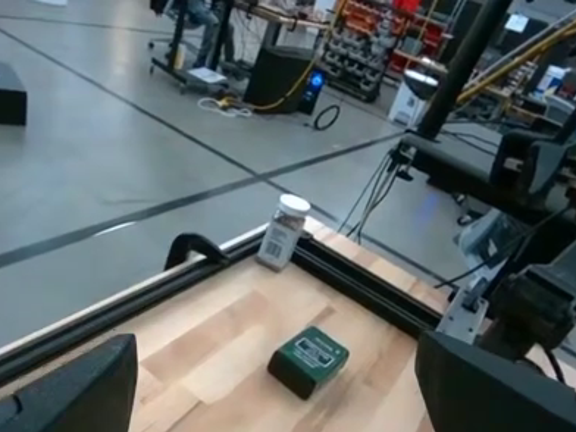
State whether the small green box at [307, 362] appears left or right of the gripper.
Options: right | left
right
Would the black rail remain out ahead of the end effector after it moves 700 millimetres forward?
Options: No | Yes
No
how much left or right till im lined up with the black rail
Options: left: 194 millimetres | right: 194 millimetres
left: 194 millimetres
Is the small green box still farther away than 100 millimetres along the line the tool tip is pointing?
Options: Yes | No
Yes
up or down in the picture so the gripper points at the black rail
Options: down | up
down
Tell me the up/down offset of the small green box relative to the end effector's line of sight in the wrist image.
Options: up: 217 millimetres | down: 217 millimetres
down: 217 millimetres
